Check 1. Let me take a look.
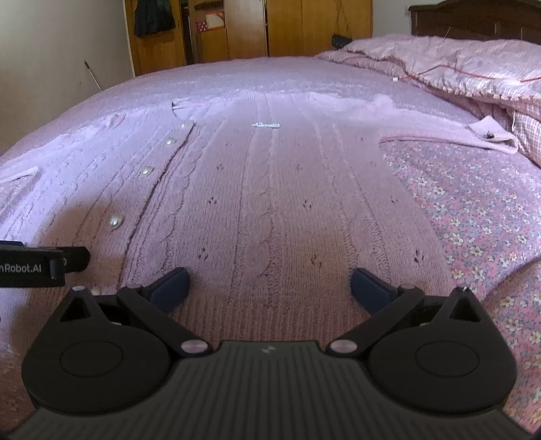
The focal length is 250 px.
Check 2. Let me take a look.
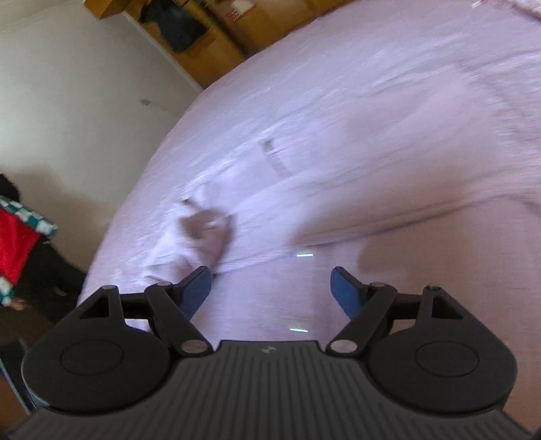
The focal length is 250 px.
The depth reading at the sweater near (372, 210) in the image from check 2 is 0.21 meters.
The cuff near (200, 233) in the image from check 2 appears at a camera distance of 0.31 meters.
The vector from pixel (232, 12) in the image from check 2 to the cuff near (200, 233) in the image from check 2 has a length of 3.28 meters.
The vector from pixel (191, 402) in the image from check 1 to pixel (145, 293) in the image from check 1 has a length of 0.06 meters.
